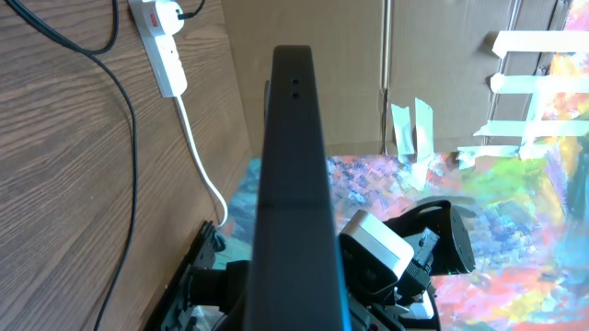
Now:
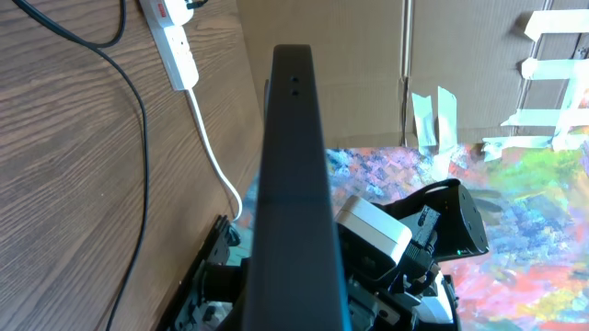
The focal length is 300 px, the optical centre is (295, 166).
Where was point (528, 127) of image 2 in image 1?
[498, 137]
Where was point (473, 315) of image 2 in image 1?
[451, 319]
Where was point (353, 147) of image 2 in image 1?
[336, 155]
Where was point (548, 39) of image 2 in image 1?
[512, 57]
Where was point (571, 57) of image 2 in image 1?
[534, 73]
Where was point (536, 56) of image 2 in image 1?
[502, 72]
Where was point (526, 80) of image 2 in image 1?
[495, 94]
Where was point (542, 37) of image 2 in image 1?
[508, 54]
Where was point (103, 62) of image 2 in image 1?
[96, 69]
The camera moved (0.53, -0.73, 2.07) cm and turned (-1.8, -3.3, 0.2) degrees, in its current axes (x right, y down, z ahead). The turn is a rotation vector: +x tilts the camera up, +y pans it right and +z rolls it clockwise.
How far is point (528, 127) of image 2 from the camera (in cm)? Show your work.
Match in image 1: (498, 137)
Lens distortion: small
Without the rotation = (498, 137) rotated by (1.8, 3.3, -0.2) degrees = (525, 125)
Disparity in x = 525 - 528 = -3 px, too small to triangulate
Depth ~ 84.4 cm
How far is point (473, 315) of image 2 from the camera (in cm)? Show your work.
Match in image 1: (451, 319)
Lens distortion: small
Without the rotation = (451, 319) rotated by (1.8, 3.3, -0.2) degrees = (472, 311)
Disparity in y = 311 - 315 = -4 px, too small to triangulate
Depth ~ 131.9 cm
